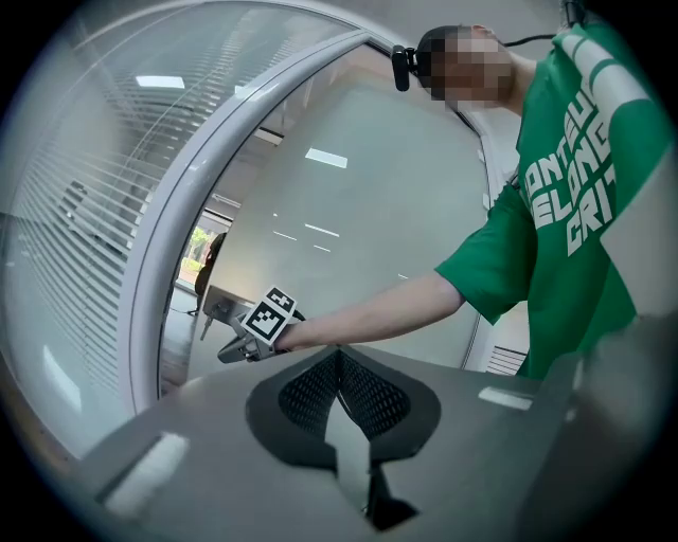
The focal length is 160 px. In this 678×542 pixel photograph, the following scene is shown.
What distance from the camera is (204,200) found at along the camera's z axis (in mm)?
218

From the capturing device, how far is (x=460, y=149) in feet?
1.636

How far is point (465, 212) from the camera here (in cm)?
47.0

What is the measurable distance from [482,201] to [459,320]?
51.5 centimetres

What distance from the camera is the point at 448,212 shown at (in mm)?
436

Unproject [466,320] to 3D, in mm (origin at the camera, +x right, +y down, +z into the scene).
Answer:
(444, 179, 456)

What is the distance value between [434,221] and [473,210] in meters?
0.265

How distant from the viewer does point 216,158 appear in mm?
203

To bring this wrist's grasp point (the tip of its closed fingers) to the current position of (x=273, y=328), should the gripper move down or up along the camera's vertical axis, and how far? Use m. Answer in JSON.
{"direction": "down", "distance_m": 0.056}

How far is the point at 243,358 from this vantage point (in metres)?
0.269

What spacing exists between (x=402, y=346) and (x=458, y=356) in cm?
29.0

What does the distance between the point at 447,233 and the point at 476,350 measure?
0.432 m

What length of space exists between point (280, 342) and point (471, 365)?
0.638 metres

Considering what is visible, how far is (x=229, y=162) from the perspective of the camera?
230 millimetres

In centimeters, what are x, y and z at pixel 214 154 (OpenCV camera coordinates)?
(-21.6, -20.0, 19.9)

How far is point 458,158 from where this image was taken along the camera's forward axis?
1.588 ft

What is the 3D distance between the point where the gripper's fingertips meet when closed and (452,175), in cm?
66.4

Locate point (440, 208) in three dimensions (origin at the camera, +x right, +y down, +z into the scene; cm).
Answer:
(30.8, -18.6, 42.3)

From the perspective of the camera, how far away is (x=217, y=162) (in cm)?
20.8

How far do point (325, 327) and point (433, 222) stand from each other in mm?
404

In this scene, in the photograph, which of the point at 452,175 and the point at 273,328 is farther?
the point at 452,175
